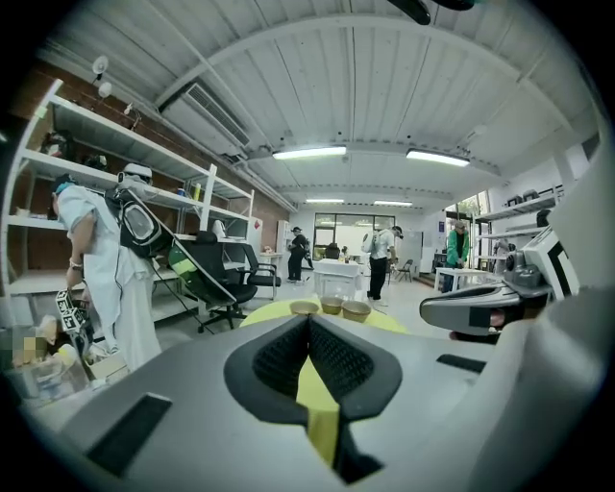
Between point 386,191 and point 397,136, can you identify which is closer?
point 397,136

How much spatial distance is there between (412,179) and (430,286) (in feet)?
10.964

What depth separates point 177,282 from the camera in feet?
5.681

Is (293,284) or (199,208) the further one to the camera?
(293,284)

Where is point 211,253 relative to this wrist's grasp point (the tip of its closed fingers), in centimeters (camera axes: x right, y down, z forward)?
(-118.1, 9.5, 152.2)

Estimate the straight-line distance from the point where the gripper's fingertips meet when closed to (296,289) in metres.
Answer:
3.390

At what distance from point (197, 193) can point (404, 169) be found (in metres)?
4.064

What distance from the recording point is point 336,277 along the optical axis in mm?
2064

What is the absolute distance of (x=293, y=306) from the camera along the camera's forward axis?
0.545 m

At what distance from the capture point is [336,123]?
189.1 cm

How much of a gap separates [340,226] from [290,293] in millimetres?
3722

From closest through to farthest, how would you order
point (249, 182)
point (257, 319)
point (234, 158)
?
point (257, 319) → point (234, 158) → point (249, 182)

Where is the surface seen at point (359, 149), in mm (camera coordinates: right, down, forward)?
(943, -1611, 2213)

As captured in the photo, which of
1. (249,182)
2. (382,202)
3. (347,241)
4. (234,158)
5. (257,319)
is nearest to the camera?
(257,319)

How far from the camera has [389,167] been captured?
9.523ft

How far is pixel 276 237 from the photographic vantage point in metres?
5.376

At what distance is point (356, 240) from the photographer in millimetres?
5676

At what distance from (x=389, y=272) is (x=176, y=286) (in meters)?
4.950

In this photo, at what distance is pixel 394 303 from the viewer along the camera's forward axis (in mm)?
2581

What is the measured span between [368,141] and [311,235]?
164.33 inches

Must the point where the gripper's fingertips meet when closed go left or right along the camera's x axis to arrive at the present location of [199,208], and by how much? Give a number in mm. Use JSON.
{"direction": "left", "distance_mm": 1403}

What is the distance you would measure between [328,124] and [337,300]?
2.501 m

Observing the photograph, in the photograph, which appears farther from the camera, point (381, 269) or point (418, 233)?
point (418, 233)

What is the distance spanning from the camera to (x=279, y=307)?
603 mm

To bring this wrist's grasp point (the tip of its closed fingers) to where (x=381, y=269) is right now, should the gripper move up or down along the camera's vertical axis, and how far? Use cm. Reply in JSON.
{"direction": "down", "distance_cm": 47.0}

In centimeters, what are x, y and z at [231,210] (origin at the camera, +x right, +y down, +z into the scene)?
(-161.7, -66.0, 291.5)

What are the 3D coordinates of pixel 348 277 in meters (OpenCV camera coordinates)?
(0.609, 0.516, 2.012)
